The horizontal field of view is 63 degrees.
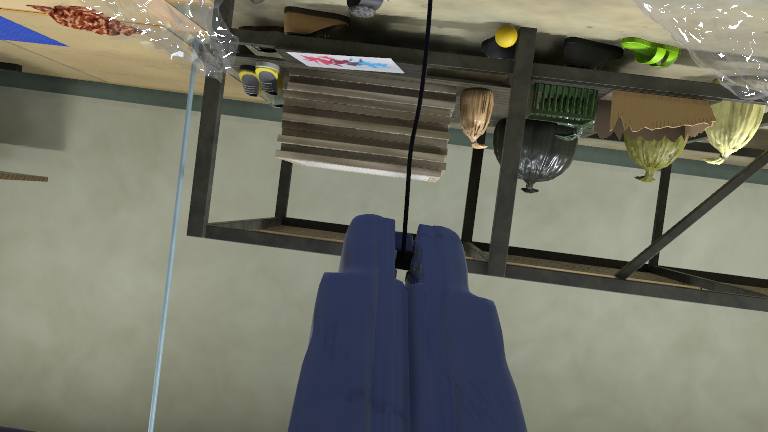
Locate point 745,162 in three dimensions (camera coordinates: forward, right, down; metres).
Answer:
(4.523, 2.623, -0.388)

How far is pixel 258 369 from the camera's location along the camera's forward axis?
15.497ft

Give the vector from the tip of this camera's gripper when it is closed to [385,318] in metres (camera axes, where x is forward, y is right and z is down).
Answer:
(-0.044, -0.003, 0.005)

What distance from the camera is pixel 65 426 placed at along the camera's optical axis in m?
4.704

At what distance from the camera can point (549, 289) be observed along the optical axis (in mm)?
4754

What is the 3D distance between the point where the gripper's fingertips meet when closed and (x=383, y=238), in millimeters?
19

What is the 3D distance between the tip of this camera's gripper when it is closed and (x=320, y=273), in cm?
460.5

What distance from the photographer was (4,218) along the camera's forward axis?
4.651 m

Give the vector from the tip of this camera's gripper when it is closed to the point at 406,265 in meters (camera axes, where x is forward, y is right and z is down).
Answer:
(-0.008, 0.002, -0.002)

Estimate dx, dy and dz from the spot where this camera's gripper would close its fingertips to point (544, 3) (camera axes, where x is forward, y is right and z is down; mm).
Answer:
(1588, 445, -607)

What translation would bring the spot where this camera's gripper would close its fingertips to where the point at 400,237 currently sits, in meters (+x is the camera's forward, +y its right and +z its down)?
(-0.004, 0.001, -0.008)

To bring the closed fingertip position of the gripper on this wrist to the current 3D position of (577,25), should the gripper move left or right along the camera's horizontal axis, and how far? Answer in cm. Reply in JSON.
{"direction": "right", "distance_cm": 58.6}

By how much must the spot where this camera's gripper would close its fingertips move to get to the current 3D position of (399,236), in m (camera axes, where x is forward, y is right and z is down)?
(-0.004, 0.001, -0.008)

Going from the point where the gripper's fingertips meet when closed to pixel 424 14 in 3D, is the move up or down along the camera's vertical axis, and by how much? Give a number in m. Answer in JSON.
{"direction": "up", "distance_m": 0.654}

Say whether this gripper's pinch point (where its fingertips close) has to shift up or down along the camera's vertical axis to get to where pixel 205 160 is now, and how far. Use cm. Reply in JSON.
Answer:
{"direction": "up", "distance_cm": 19.5}

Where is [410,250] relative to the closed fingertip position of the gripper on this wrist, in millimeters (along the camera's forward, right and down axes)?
(-9, 3, -5)

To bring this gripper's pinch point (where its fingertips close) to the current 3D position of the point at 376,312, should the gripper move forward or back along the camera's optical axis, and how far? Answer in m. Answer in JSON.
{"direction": "back", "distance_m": 0.043}
